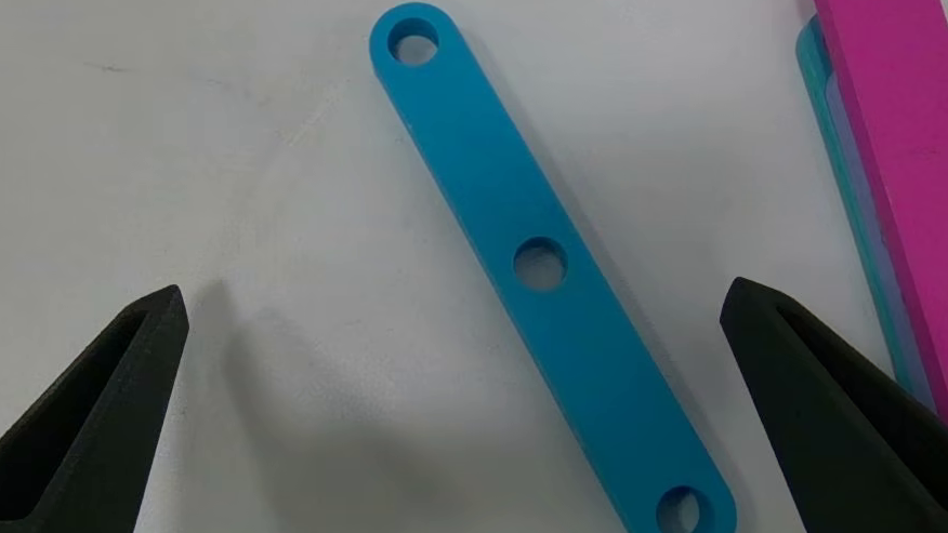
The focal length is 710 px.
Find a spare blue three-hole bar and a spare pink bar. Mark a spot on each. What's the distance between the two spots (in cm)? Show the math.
Spare blue three-hole bar: at (552, 284), depth ≈ 13.2 cm
Spare pink bar: at (936, 210), depth ≈ 12.1 cm
Difference across the image ≈ 6.6 cm
Depth difference = 13.2 - 12.1 = 1.1 cm
Total distance = √(difference across the image² + depth difference²) = √(6.6² + 1.1²) = 6.7 cm
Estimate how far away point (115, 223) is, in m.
0.14
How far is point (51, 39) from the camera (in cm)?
15.0
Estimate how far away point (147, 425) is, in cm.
10.9
